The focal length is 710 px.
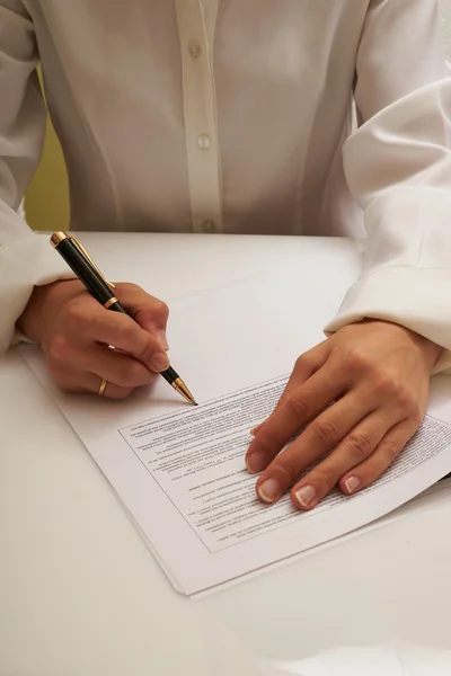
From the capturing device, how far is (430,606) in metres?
0.43

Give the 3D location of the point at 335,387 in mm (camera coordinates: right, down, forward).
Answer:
(90, 40, 582)

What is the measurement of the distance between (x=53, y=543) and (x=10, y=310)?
0.30 m

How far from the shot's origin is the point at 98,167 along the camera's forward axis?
40.0 inches

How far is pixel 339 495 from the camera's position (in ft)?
1.70

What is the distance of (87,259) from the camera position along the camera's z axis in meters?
0.67

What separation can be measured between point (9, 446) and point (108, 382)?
99 mm

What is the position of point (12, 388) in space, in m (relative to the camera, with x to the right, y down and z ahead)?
(-0.20, 0.05, 0.66)

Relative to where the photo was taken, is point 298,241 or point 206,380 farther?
point 298,241

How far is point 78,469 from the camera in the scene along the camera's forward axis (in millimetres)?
556

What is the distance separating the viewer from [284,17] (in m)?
0.87

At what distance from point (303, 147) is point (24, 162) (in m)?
0.38

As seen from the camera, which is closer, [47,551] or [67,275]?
[47,551]

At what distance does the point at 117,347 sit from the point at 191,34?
1.49ft

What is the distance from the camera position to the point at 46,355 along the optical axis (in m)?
0.67

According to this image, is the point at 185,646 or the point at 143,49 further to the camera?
the point at 143,49

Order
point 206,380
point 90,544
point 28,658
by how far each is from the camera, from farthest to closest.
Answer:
point 206,380 > point 90,544 > point 28,658

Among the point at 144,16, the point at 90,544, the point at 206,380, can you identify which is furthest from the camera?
the point at 144,16

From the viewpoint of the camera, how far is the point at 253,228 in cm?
105

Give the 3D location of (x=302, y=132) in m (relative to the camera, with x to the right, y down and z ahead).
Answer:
(0.10, -0.28, 0.97)

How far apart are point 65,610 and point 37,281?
381 millimetres

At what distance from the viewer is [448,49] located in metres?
1.24

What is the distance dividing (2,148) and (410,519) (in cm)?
69
